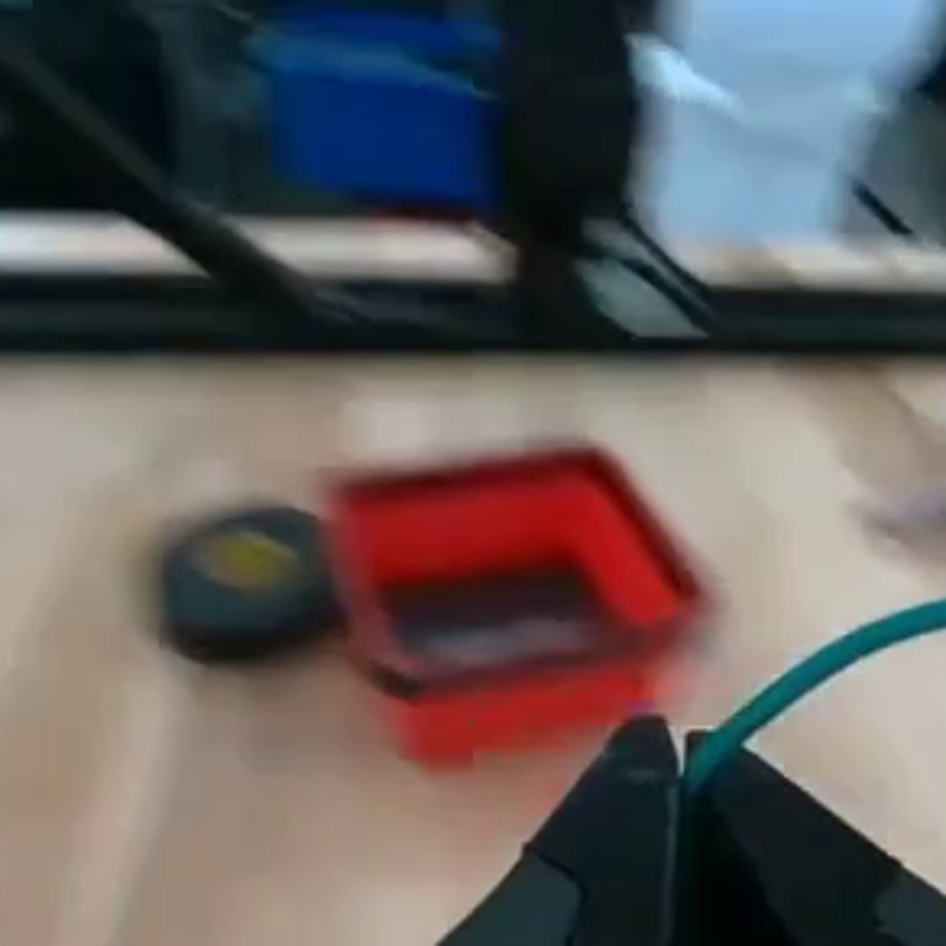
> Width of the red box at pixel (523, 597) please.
4.6 in
